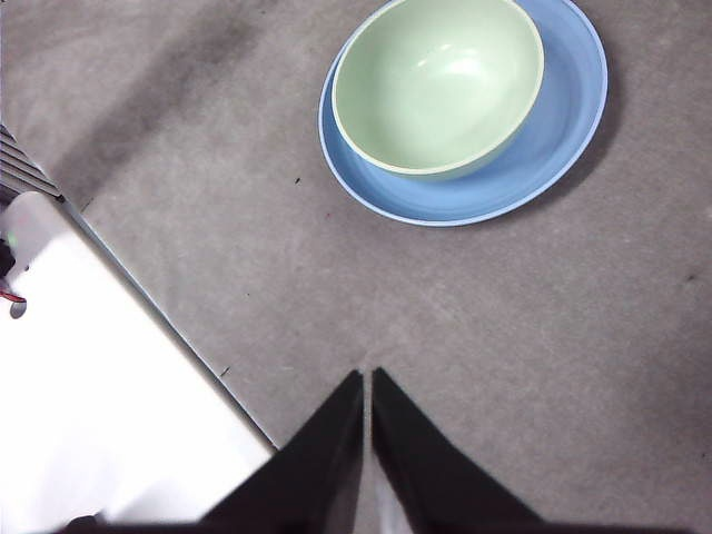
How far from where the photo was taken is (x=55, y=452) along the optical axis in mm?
394

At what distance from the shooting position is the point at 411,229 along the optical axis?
361mm

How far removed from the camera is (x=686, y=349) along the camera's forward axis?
0.286 meters

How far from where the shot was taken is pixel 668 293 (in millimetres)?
297

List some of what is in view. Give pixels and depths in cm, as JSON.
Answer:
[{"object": "green bowl", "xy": [436, 82], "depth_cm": 38.0}, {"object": "blue plate", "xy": [562, 121], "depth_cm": 33.5}]

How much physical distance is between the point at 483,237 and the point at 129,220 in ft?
0.997

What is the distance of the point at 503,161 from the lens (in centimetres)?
33.7

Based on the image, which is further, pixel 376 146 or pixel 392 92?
pixel 392 92

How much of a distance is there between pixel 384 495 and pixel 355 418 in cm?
2.1

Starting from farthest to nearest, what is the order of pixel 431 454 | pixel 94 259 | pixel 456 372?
pixel 94 259, pixel 456 372, pixel 431 454

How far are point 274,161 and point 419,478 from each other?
367 mm

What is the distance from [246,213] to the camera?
1.335 feet

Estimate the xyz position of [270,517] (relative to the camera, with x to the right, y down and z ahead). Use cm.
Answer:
(-1.2, 3.4, 6.7)

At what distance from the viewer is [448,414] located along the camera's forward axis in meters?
0.316

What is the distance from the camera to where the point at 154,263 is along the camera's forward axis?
0.419 metres

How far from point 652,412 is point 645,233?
0.106m

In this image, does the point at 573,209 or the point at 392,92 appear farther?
the point at 392,92

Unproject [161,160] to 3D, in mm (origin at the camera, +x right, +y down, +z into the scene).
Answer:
(-181, -94, 450)
